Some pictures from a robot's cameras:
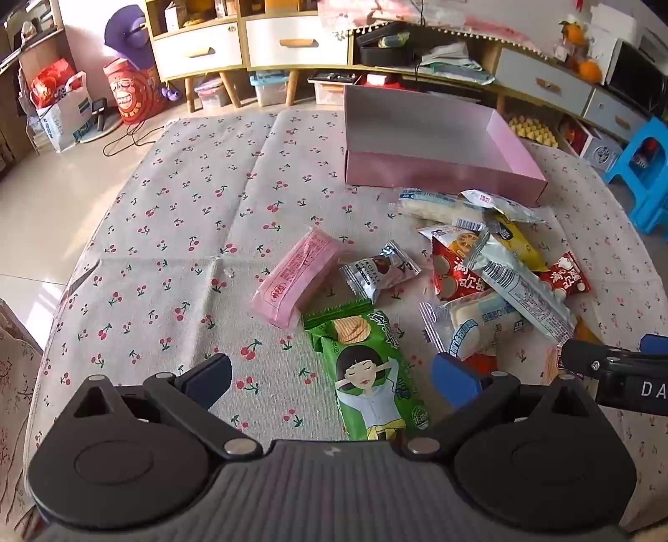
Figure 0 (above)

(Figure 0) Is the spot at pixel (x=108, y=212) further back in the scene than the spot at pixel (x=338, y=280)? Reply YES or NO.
YES
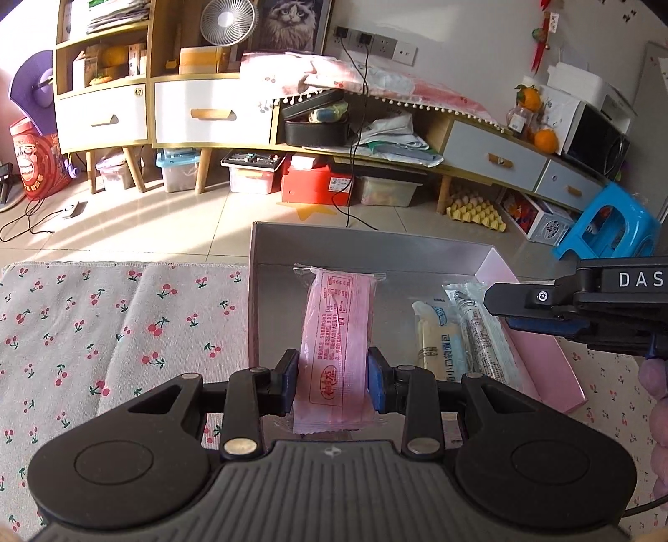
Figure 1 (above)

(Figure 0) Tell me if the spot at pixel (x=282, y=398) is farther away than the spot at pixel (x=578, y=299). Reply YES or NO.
NO
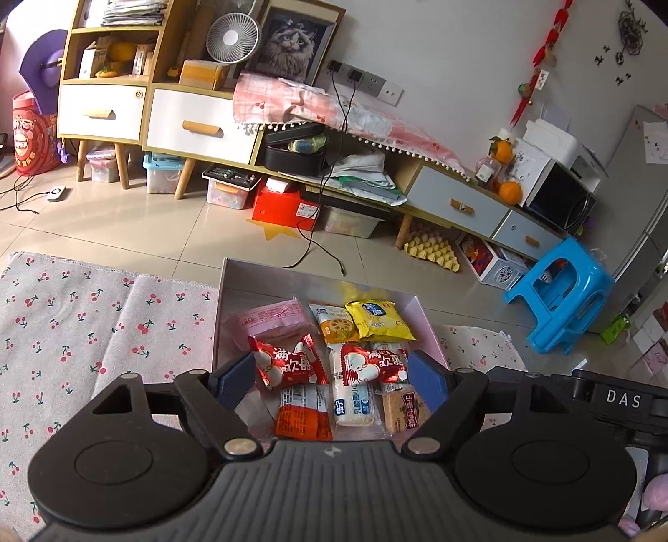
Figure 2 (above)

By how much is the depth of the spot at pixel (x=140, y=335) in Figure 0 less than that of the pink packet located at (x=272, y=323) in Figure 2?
0.057 m
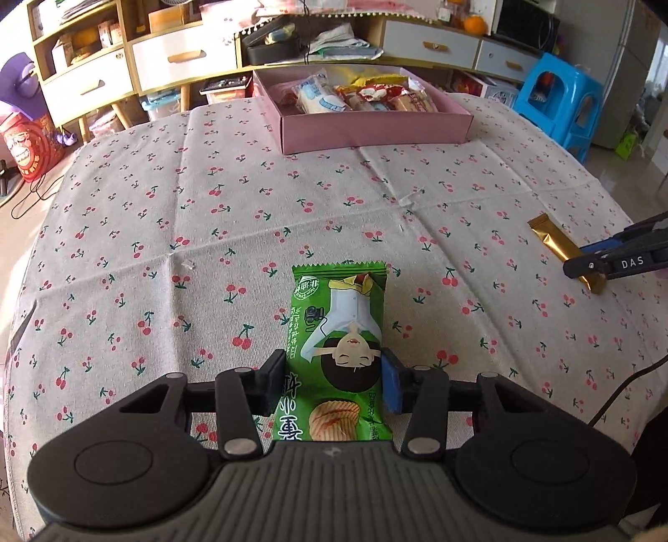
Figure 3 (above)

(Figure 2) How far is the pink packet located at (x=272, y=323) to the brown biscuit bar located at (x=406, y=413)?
Approx. 0.151 m
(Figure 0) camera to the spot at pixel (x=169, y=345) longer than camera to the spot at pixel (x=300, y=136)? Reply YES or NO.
NO
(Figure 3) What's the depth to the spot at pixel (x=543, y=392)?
Approx. 0.169 m
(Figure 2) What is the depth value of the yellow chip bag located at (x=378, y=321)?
Approx. 0.335 m
